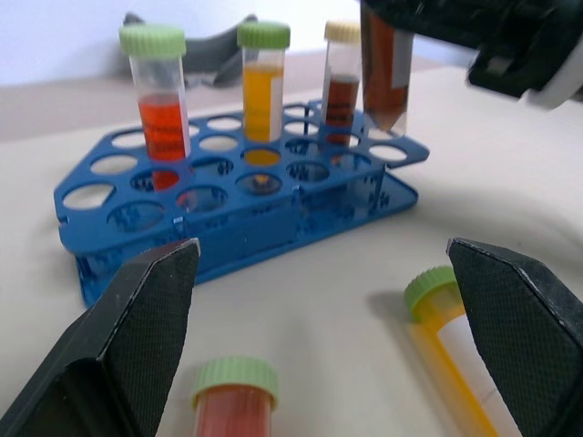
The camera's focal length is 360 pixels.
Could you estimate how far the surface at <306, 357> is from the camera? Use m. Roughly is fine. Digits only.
0.17
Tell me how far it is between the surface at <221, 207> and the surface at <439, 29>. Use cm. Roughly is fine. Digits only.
13
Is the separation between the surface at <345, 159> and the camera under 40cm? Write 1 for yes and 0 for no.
1
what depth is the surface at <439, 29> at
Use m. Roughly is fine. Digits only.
0.15
